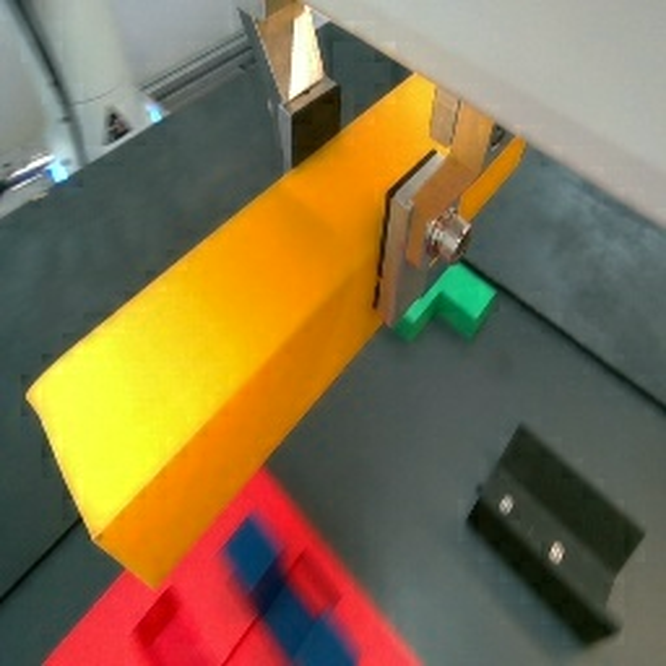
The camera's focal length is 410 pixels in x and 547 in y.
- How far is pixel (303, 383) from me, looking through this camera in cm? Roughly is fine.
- 14 centimetres.
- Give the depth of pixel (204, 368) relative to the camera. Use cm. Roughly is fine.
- 11 centimetres.
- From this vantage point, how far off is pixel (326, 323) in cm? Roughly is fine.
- 13 centimetres.
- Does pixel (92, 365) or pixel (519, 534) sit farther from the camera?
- Pixel (519, 534).
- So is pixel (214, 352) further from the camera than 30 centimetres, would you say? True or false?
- False.
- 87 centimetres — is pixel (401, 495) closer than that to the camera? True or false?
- True.
